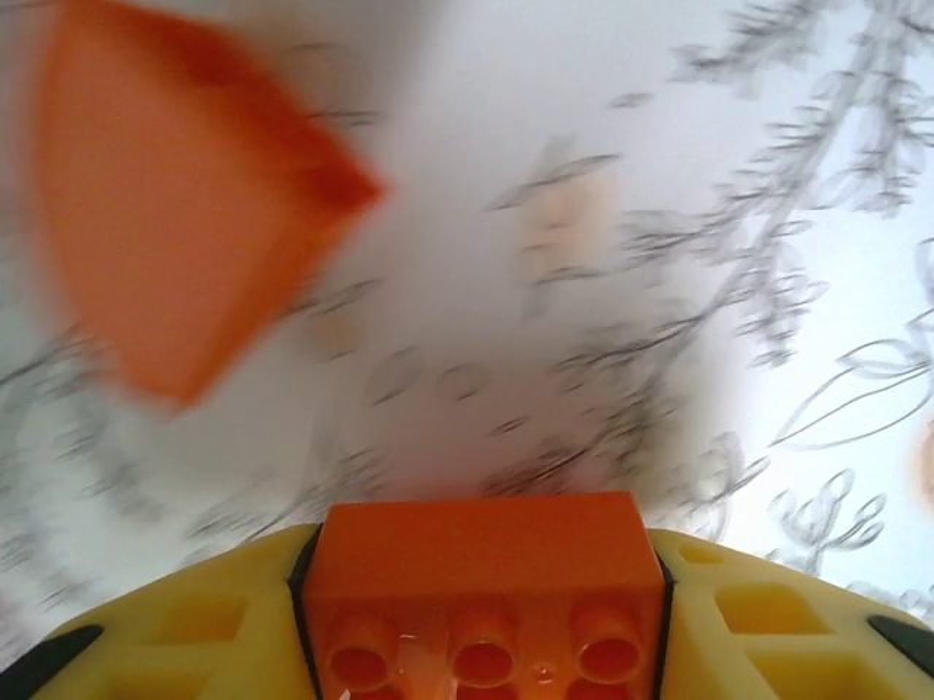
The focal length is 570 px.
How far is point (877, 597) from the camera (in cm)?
10.9
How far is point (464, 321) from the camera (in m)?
0.09
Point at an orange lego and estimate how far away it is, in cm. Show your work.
Location: (469, 598)
Endpoints: (302, 596), (664, 596)
Size in pixels = 664 - 302 = 362 px
Real size ≈ 4.5 cm
Distance = focal length * real size / size in pixels = 570 * 4.5 / 362 = 7.1 cm
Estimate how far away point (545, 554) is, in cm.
7.5
